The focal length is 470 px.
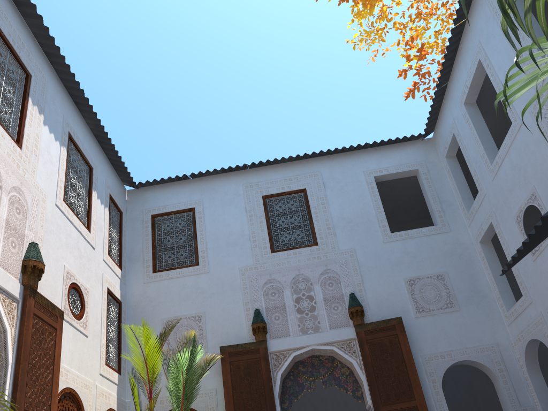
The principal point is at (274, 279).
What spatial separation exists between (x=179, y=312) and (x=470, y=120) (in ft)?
14.1

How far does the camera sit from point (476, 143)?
558cm

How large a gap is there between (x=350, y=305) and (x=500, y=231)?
6.25 ft

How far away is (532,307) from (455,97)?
2834 millimetres

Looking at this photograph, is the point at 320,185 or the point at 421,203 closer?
the point at 320,185

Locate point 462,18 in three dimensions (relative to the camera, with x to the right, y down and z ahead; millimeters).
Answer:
(2143, -2966, 5325)

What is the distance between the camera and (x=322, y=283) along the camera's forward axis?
6.07m

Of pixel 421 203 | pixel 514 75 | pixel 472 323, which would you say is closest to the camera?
pixel 514 75

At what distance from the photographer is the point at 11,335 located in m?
3.53

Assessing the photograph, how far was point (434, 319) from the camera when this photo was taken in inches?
225

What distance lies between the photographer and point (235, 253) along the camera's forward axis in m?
6.39

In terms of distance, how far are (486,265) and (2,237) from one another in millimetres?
5254

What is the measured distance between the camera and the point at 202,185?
22.9ft

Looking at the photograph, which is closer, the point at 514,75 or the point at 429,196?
the point at 514,75

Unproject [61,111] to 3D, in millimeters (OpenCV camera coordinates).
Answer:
(-2334, -1843, 5143)

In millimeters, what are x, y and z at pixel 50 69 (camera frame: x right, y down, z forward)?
(-2408, -2261, 5041)

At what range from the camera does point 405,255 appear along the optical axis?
20.2 feet

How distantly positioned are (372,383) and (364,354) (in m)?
0.36

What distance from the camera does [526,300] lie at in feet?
16.4

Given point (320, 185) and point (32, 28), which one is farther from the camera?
point (320, 185)

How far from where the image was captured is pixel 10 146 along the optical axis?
3961 millimetres

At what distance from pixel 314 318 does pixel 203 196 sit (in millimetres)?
2525

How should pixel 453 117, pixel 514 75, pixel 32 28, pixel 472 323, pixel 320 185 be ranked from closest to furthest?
1. pixel 514 75
2. pixel 32 28
3. pixel 472 323
4. pixel 453 117
5. pixel 320 185
